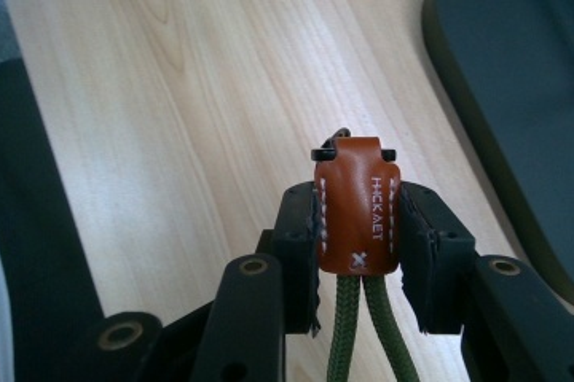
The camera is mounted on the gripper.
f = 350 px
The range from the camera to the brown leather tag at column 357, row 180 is 9 cm.
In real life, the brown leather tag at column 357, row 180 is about 3 cm long.
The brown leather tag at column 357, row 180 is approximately 2 cm in width.
